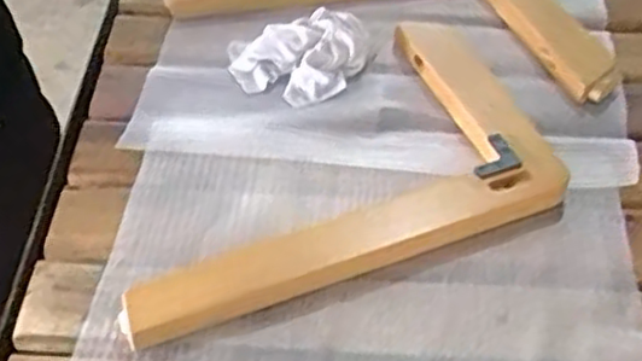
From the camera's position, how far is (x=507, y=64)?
1037 millimetres

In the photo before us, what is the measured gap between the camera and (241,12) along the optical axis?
3.629 feet

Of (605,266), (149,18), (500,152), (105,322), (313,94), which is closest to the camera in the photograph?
(105,322)

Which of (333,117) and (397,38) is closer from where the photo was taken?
(333,117)

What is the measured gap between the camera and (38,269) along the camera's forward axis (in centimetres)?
77.2

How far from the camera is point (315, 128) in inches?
36.93

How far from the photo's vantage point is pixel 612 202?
856 millimetres

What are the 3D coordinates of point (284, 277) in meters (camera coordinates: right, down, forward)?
(-0.032, 0.083, 0.717)

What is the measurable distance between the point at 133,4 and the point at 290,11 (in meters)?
0.215

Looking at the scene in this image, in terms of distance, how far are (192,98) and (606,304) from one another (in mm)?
508

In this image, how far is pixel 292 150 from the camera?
91.1 centimetres

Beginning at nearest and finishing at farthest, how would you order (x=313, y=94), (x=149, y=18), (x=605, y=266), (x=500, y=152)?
(x=605, y=266) < (x=500, y=152) < (x=313, y=94) < (x=149, y=18)

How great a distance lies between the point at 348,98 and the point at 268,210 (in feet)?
0.700

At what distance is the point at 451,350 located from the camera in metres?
0.718

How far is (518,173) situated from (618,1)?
1.686 ft

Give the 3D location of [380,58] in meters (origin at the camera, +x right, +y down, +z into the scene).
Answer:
(0.073, -0.152, 1.060)

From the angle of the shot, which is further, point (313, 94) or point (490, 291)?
point (313, 94)

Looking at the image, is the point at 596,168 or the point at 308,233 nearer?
the point at 308,233

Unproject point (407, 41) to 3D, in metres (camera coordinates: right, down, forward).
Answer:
(0.106, -0.172, 1.056)

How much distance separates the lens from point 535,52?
3.438 ft

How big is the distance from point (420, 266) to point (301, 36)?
0.364 meters

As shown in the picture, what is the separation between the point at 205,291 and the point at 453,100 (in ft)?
1.296

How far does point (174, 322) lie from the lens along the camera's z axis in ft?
2.333
